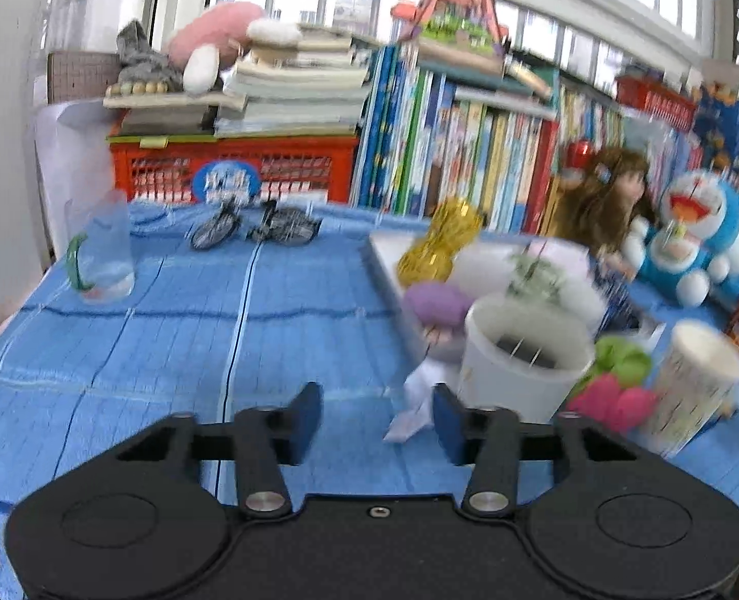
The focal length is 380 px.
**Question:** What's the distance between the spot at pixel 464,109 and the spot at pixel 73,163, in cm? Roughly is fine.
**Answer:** 60

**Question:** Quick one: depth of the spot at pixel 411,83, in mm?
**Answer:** 513

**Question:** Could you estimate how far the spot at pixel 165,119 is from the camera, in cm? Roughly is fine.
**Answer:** 46

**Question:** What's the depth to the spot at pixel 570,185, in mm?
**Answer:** 614

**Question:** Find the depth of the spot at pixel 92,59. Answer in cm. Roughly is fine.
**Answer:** 35

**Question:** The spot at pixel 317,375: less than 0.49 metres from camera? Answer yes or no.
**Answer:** Yes.

